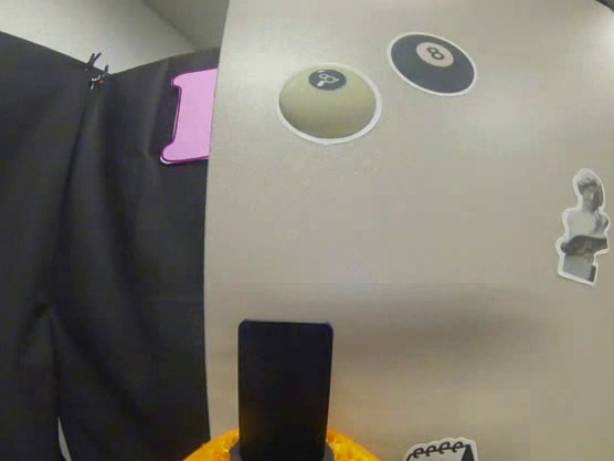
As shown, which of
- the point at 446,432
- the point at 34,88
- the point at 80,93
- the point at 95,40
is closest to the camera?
the point at 446,432

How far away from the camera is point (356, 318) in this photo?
0.478 feet

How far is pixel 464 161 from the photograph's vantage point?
15.2 cm

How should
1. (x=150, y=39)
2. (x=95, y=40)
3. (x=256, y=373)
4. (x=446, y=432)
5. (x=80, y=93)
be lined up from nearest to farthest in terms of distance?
1. (x=256, y=373)
2. (x=446, y=432)
3. (x=80, y=93)
4. (x=95, y=40)
5. (x=150, y=39)

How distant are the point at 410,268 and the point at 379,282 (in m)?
0.016

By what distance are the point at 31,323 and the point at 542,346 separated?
0.594 m

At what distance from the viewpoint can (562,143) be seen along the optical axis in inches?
5.80

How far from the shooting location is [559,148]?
14.8cm

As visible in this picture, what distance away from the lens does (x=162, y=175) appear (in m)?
0.488

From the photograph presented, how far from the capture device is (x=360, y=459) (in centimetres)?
10.1

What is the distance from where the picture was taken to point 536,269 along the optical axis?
0.466 ft

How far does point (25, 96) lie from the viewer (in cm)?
37.0

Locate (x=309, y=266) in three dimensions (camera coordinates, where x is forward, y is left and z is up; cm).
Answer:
(15.1, -0.1, -1.8)

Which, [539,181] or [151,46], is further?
[151,46]

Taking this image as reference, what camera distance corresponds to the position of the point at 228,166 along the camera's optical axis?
0.161 meters

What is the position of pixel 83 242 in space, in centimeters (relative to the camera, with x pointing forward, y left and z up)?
(43.2, 31.9, -0.8)

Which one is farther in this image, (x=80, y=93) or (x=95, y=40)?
(x=95, y=40)

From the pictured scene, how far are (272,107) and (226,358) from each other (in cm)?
13.7

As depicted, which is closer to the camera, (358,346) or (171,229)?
(358,346)

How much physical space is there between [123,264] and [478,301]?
444mm

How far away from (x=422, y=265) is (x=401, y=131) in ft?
0.237

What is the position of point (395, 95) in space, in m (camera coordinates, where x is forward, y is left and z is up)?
(0.162, -0.045, 0.078)

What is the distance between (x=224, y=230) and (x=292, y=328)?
63 millimetres
